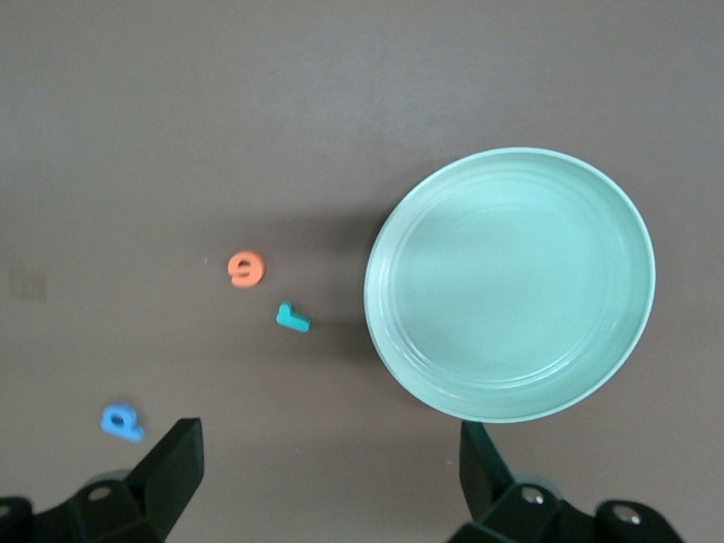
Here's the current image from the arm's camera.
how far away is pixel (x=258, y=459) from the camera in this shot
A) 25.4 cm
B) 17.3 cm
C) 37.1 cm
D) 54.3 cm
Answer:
C
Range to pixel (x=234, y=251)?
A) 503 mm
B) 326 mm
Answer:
B
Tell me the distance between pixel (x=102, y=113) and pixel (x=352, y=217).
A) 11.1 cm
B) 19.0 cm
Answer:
B
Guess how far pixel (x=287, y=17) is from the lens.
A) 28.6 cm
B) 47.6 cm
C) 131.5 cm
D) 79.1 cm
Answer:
A
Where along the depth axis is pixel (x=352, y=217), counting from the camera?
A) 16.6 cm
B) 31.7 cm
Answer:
B
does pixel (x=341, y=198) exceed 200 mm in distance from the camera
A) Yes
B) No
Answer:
A
